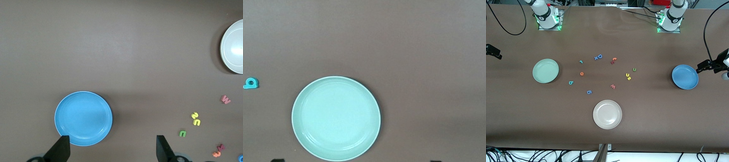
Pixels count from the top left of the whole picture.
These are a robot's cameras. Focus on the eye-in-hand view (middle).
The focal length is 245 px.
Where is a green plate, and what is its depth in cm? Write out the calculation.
Location: (337, 118)
Endpoints: (292, 119), (380, 119)
Size in the image = 380 - 292 = 88 px
True size ≈ 20.0 cm
Depth = focal length · true size / size in the image = 245 · 20.0 / 88 = 55.7 cm
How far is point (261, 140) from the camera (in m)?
0.581
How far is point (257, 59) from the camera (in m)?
0.552
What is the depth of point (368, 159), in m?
0.585
